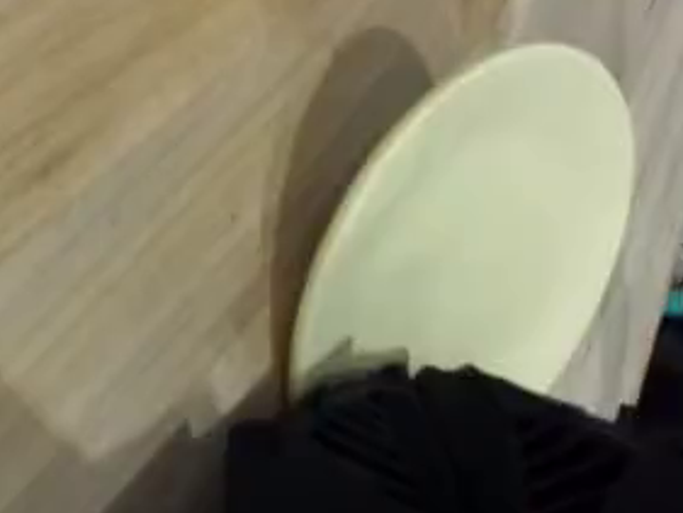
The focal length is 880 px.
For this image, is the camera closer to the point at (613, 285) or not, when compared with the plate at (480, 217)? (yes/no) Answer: No.
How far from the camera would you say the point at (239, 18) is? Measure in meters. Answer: Roughly 0.155 m.
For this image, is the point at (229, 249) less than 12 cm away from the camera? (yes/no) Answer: No.
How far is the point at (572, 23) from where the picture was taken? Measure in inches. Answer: Roughly 15.7 in.
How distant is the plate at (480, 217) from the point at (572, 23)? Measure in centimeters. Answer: Roughly 22.2 cm.
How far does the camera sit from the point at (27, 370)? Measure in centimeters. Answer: Roughly 11.3 cm.
